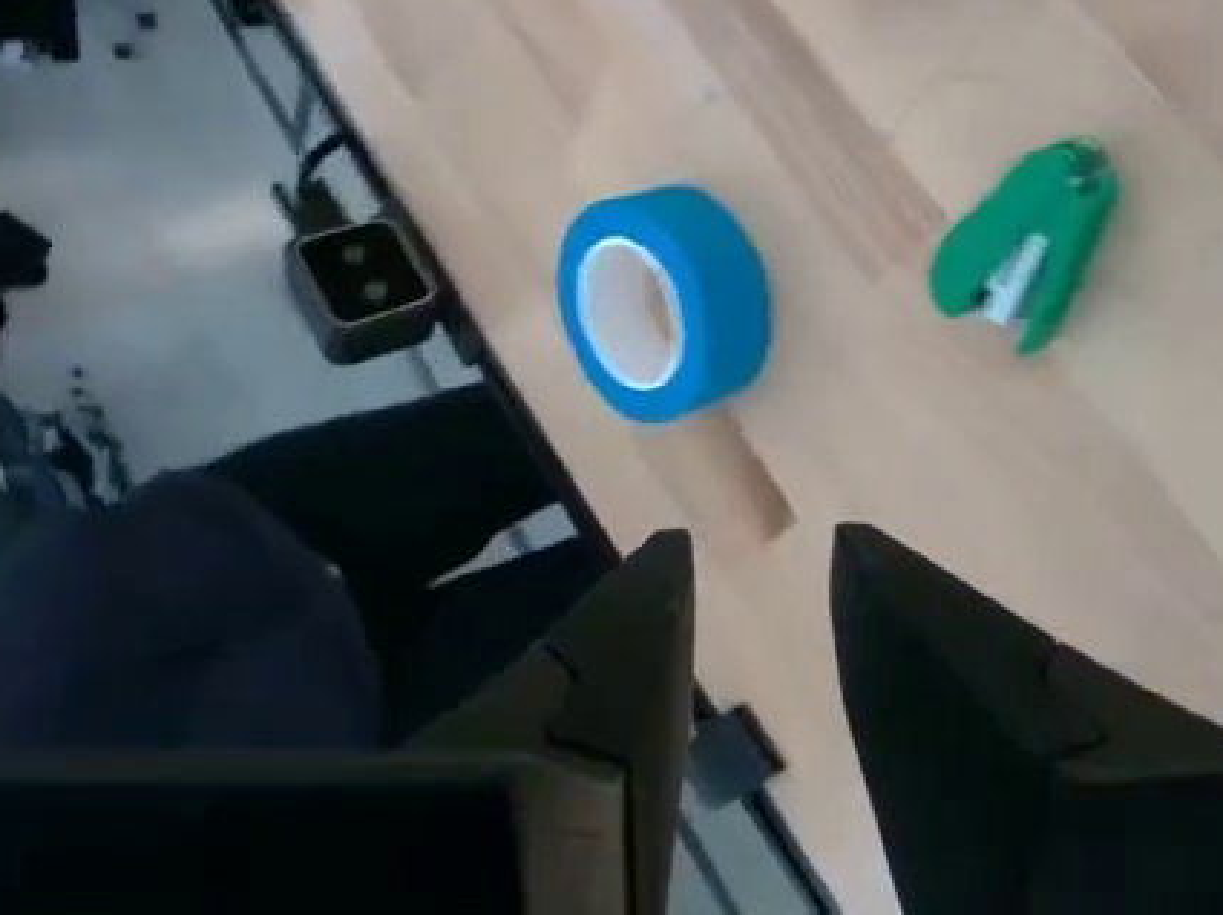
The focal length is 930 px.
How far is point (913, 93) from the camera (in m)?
0.199
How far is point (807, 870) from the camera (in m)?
0.318
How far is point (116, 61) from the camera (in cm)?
338.0
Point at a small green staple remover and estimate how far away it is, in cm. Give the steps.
Location: (1020, 243)
Endpoints: (985, 315), (1072, 140)
Size in the image = sqrt((1072 - 985)**2 + (315 - 140)**2) = 195 px
True size ~ 3.7 cm
Depth = focal length * true size / size in the image = 930 * 3.7 / 195 = 17.6 cm
